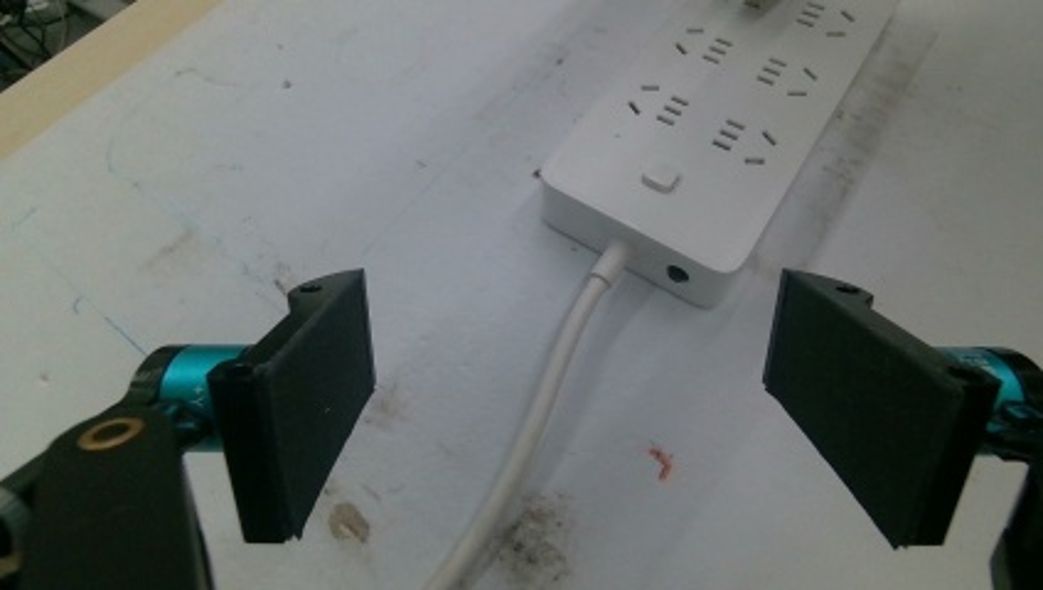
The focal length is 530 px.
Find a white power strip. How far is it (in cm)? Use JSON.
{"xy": [672, 170], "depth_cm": 20.6}
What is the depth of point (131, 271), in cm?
24.1
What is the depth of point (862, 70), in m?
0.28
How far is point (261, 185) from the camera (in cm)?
25.9
